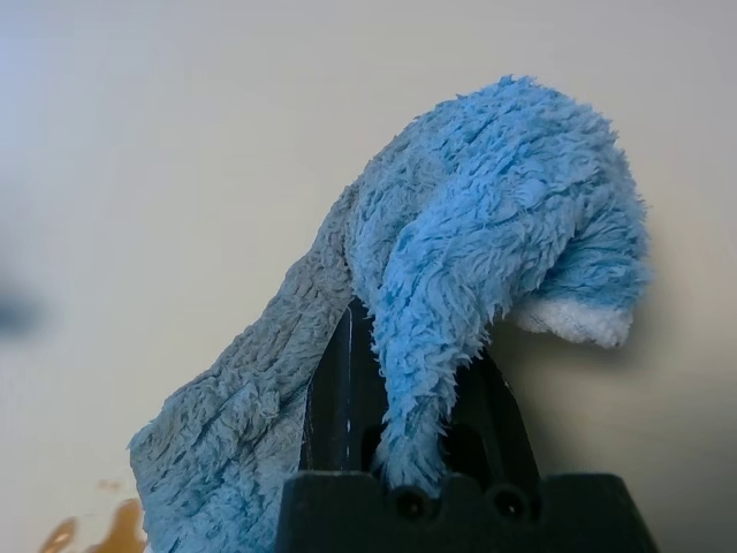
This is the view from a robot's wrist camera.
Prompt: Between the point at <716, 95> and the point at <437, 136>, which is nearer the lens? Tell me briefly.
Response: The closer one is the point at <437, 136>.

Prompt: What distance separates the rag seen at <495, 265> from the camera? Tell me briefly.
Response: I'd say 81 mm.

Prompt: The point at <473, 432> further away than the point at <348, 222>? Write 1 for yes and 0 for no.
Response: 0

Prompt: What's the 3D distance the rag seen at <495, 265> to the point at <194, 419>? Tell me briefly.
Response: Best guess: 74 mm.

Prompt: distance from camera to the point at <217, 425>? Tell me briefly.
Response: Close to 101 mm.

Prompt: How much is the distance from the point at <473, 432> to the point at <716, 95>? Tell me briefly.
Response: My estimate is 139 mm.

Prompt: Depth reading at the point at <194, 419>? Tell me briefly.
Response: Close to 102 mm.

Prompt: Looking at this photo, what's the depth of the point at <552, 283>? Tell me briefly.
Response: 97 mm or so.

